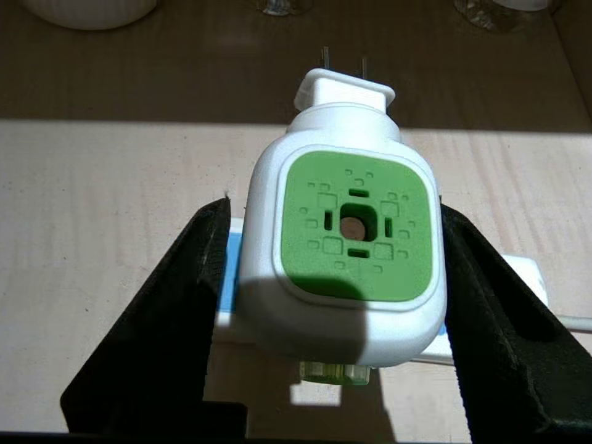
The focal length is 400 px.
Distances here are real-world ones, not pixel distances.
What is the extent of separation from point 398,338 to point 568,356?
0.029m

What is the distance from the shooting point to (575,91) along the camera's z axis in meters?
0.274

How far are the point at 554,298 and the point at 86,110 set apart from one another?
0.272m

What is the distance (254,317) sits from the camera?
0.260 feet

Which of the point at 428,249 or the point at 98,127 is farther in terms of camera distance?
the point at 98,127

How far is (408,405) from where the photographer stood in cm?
18.4

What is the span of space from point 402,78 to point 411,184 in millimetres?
190

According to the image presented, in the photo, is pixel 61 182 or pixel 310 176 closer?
pixel 310 176

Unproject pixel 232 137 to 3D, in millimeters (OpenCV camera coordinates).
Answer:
(-35, -47, 222)

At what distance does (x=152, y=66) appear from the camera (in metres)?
0.231

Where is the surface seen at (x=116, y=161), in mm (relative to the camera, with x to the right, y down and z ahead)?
(-93, -31, 206)

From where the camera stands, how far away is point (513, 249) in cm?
22.2

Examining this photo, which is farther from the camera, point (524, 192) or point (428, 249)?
point (524, 192)

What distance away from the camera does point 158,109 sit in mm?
221

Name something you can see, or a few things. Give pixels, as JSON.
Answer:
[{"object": "power strip", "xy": [523, 272]}]

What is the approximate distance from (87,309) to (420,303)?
0.516 ft

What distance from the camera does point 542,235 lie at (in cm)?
22.9

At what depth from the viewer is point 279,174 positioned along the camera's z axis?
0.088 metres
